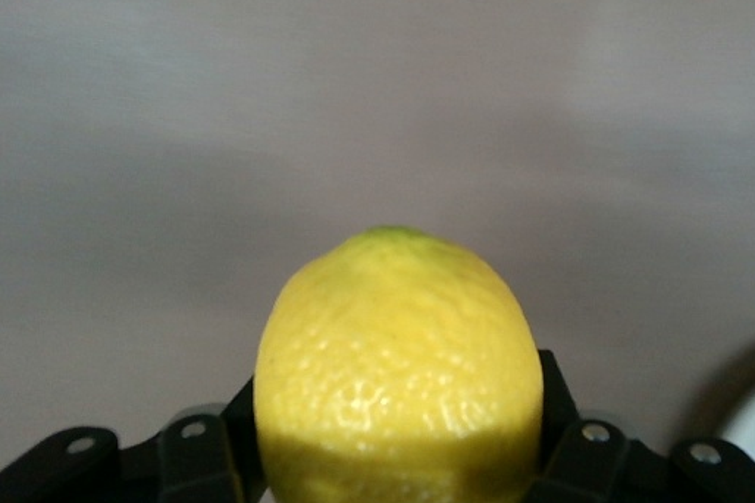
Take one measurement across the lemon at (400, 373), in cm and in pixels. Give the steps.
Physical size ≈ 6.2 cm
Endpoints: (256, 373), (541, 373)
Size in pixels = 541 - 256 = 285 px
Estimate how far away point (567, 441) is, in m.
0.11
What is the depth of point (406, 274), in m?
0.12
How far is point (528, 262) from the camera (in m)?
0.32
